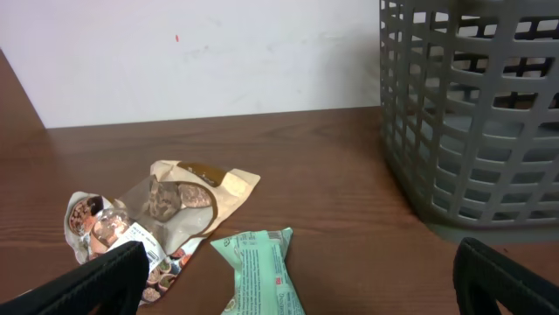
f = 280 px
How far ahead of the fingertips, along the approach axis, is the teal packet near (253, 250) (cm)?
11.8
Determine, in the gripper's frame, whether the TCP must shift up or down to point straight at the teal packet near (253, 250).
down
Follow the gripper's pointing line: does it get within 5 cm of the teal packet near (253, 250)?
no
